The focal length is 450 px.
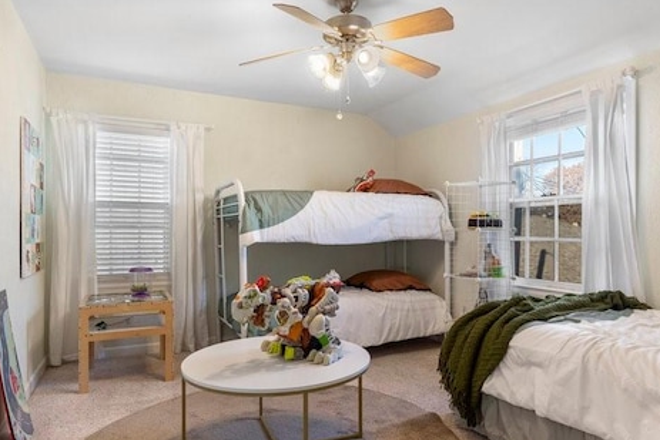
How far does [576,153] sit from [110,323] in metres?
4.04

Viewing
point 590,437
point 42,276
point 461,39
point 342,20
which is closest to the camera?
point 590,437

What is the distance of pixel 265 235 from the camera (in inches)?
136

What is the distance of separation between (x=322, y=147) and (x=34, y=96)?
2.54m

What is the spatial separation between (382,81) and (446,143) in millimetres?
911

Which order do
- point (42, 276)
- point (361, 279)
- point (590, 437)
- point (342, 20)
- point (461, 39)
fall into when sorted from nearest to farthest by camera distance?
point (590, 437) < point (342, 20) < point (461, 39) < point (42, 276) < point (361, 279)

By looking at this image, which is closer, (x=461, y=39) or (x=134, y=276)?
(x=461, y=39)

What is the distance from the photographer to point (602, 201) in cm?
287

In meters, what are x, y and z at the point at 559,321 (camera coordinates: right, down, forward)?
(1.19, 0.53, 2.29)

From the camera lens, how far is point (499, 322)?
2.36 meters

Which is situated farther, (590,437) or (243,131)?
(243,131)

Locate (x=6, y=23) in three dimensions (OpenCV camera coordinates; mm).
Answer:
(-1772, -1078, 2621)

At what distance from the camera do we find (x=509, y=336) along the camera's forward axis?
2252 mm

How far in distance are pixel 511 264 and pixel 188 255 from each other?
282 cm

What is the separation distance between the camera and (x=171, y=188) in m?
4.19

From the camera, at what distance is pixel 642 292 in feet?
8.84

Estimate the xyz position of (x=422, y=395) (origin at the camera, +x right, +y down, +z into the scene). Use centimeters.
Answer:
(63, 119, 301)

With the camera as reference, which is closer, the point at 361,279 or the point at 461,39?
the point at 461,39

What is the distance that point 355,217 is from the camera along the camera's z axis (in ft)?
12.4

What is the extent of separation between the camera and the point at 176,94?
14.1 feet

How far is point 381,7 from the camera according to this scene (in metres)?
2.68

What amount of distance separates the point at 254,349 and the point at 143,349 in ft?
7.48

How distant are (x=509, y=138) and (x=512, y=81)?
1.54 feet
